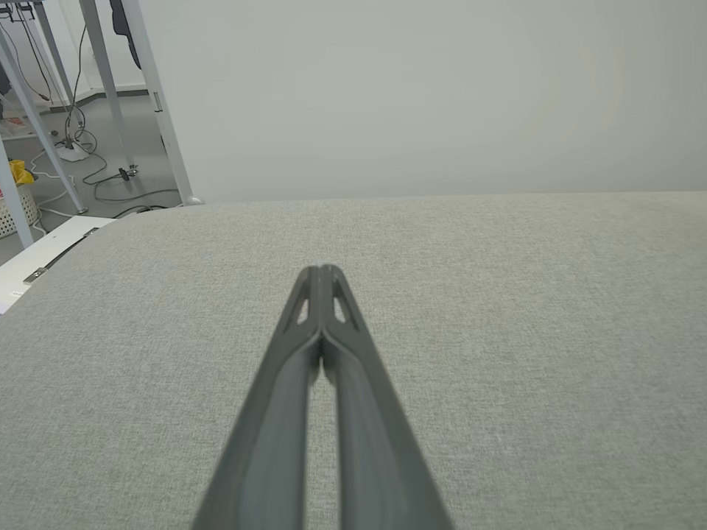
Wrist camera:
Of the spot at (62, 115) and the spot at (620, 206), the camera is farther from the spot at (62, 115).
As for the spot at (698, 437) and the white box at (23, 273), the farther away is the white box at (23, 273).
Of the two, the spot at (364, 265) and the pale wall panel at (462, 96), the farther is the pale wall panel at (462, 96).
The direct distance between the spot at (62, 115) and the white box at (23, 273) works out to 205.7 centimetres.
From the camera's viewpoint, the farther of the spot at (658, 294) and the spot at (272, 78) is the spot at (272, 78).
